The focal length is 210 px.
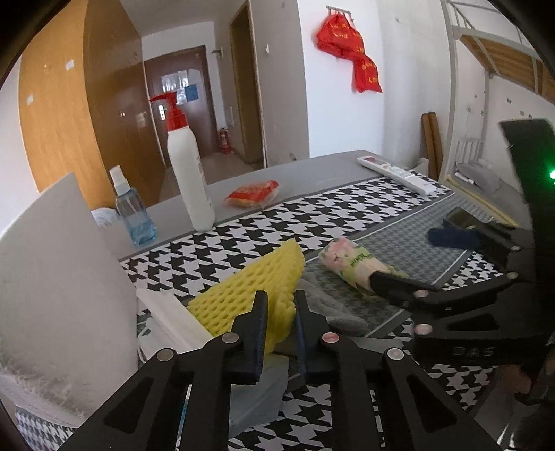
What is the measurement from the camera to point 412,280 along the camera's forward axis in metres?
0.112

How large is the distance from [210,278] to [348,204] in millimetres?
228

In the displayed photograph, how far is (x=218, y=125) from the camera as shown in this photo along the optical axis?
3168 mm

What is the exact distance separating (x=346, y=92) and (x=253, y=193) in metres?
1.311

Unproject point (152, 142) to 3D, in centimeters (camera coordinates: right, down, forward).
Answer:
(-181.1, -141.1, 241.2)

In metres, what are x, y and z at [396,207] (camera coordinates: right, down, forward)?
(0.188, -0.053, 0.301)

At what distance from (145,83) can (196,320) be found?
3.872 meters

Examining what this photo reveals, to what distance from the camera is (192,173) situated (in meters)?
0.243

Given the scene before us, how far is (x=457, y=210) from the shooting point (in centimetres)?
26.2

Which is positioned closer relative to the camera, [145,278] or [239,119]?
[145,278]

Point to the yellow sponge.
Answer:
(256, 288)

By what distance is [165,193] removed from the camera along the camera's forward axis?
7.574 feet

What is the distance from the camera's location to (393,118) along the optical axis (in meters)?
1.383

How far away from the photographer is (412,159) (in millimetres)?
1741

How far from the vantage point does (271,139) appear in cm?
177.1

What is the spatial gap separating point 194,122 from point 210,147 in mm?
551

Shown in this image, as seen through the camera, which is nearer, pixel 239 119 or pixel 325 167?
pixel 325 167
